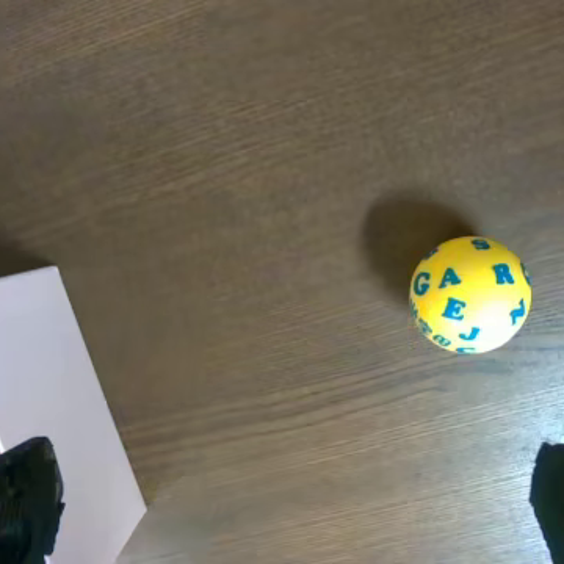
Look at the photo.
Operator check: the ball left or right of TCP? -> right
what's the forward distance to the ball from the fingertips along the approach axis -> 16.4 cm
